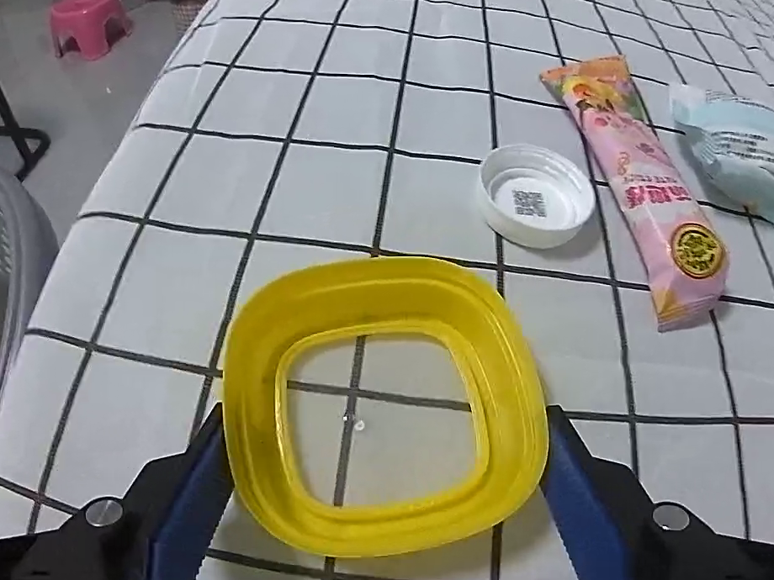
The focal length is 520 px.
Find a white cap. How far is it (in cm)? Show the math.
Pixel: (535, 197)
Opposite edges: (479, 179), (589, 215)
Size in pixels = √((589 − 479)² + (215 − 179)²) = 116 px
Physical size ≈ 4.0 cm
Depth = focal length × physical size ÷ size in pixels = 520 × 4.0 ÷ 116 = 17.9 cm
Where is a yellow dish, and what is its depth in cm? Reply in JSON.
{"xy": [404, 296], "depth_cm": 13.8}
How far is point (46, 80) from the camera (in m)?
1.491
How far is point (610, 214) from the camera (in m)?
0.175
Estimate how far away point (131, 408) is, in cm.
12.3
